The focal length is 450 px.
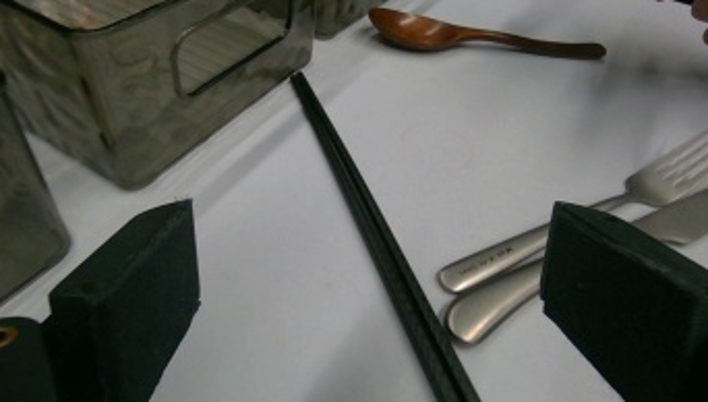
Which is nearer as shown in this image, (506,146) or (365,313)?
(365,313)

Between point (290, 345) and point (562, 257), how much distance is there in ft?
0.347

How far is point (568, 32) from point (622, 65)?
0.050m

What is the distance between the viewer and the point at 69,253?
17.3 cm

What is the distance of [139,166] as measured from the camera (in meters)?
0.190

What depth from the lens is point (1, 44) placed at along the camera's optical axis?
0.169m

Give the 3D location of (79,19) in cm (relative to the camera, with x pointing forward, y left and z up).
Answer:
(28.2, 18.0, 11.9)

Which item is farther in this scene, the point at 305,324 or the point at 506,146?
the point at 506,146

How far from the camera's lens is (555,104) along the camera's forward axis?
0.293 m

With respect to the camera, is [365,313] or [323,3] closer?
[365,313]

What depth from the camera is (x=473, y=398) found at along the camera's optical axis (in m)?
0.158

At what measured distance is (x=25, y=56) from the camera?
0.164m

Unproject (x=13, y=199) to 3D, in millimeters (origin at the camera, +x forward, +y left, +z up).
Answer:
(140, 111, 0)

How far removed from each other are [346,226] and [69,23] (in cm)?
23.2

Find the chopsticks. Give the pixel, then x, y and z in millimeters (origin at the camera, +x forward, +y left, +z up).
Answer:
(379,228), at (201, -11, -12)

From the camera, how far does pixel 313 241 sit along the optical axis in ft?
0.641

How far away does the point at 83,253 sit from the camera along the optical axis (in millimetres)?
174

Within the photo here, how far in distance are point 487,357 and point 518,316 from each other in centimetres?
2.5
